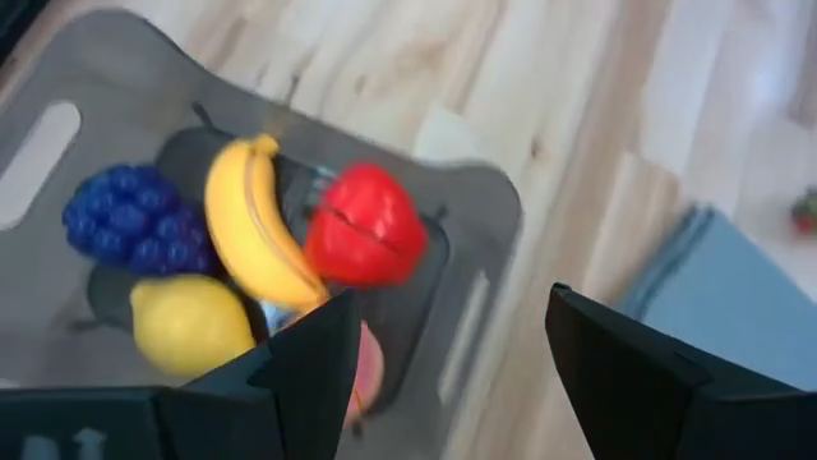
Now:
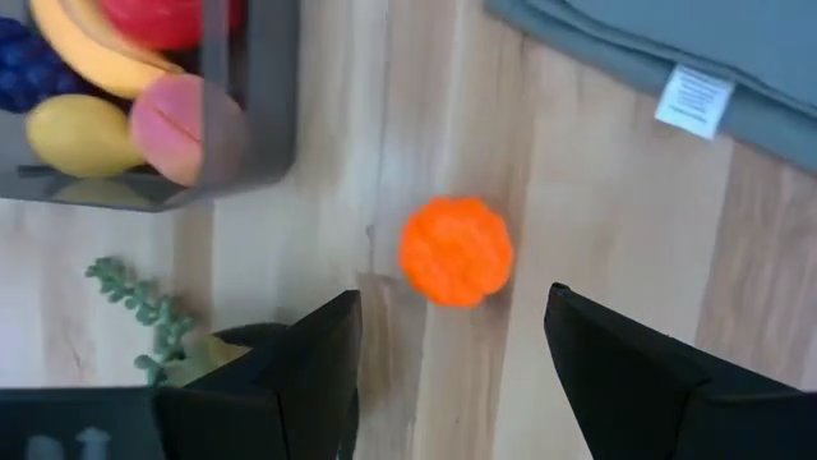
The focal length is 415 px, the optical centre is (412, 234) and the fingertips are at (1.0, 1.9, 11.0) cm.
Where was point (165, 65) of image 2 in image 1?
[320, 291]
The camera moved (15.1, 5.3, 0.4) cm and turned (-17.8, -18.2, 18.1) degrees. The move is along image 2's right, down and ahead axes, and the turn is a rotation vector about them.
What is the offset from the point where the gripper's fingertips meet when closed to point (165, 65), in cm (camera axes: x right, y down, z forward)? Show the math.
In image 1: (320, 291)
Lens distortion: small
Corrected for the turn = (320, 291) rotated by (17.8, 18.2, -18.1) degrees = (454, 167)
Disparity in x = 454 - 165 = 289 px
Pixels from centre = 454 - 412 = 42 px
Depth = (focal length * move right - pixels from centre * move ahead) / disparity = (415 * 15.1 - 42 * 0.4) / 289 = (6266.5 - 16.8) / 289 = 6249.7 / 289 = 21.6 cm
Right of the camera: about -13.0 cm
Down from the camera: about -8.9 cm
From the fingertips = (right, down, depth) - fingertips = (-13.0, -8.9, 21.6) - (1.0, 1.9, 11.0) = (-14.0, -10.8, 10.6) cm
If I closed now, would that point be between the fingertips? no
